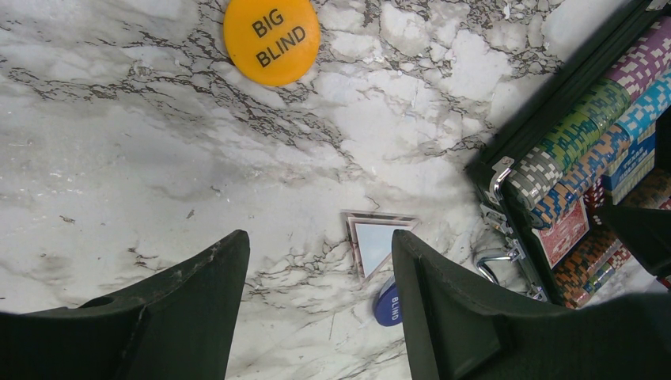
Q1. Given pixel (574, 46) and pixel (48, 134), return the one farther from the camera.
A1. pixel (574, 46)

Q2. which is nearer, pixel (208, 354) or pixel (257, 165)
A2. pixel (208, 354)

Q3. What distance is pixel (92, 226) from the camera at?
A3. 172 mm

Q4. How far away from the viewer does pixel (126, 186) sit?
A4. 171 mm

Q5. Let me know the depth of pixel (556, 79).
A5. 274 mm

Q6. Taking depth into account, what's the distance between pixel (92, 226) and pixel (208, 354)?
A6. 118 mm

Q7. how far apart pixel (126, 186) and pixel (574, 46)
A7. 336 mm

